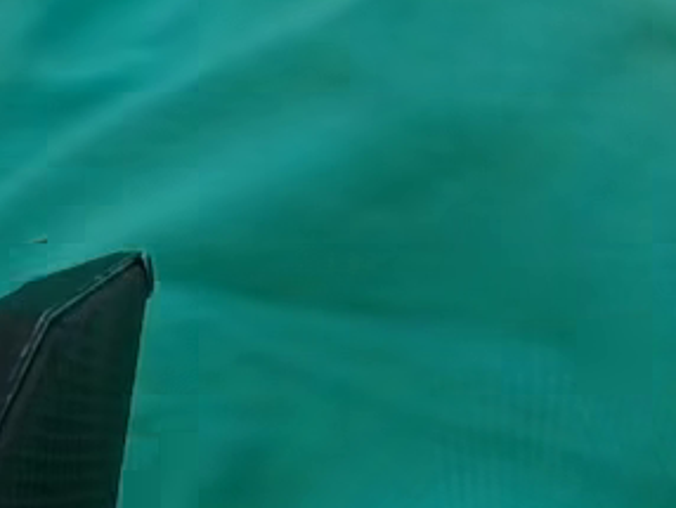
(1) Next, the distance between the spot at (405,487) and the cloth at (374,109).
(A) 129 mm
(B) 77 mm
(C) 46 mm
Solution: C
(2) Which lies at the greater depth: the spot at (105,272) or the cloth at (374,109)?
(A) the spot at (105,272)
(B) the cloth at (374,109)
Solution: B
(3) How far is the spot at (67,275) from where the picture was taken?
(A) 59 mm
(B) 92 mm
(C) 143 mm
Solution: B
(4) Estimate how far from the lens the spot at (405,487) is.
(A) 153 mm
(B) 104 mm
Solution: B
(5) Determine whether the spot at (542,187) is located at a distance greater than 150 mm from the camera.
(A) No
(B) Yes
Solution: A
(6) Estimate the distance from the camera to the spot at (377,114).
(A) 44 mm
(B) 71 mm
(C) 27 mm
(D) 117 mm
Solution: D
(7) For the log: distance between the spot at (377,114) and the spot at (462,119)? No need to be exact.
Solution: 11 mm
